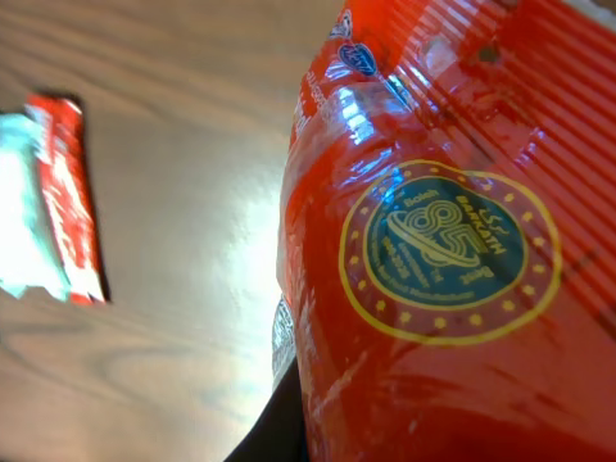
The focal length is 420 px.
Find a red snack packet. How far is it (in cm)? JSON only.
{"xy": [54, 111], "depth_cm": 26.5}
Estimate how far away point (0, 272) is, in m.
0.301
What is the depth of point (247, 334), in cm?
31.7
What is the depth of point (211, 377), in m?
0.340
